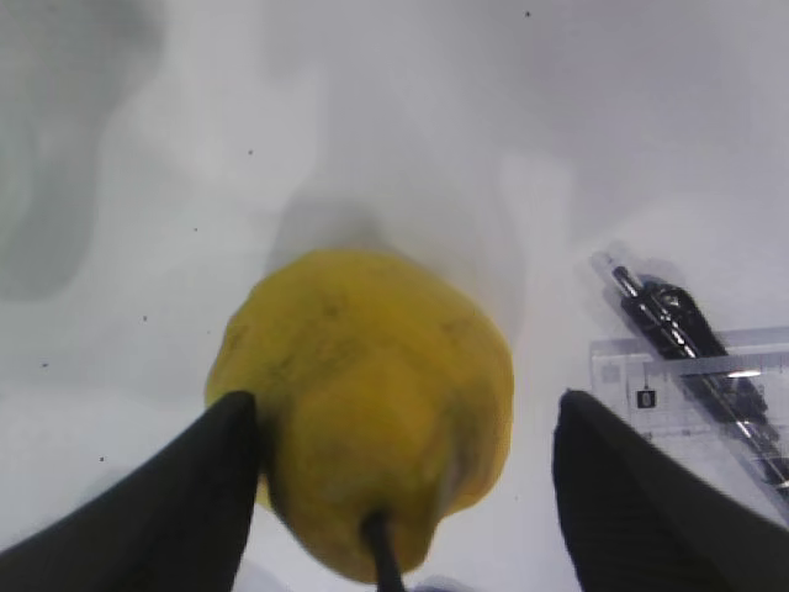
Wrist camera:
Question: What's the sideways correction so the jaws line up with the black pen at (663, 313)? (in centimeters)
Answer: right 6.9 cm

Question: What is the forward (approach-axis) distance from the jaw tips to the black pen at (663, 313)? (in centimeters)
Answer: 4.8 cm

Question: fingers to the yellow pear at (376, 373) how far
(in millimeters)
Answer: 18 mm

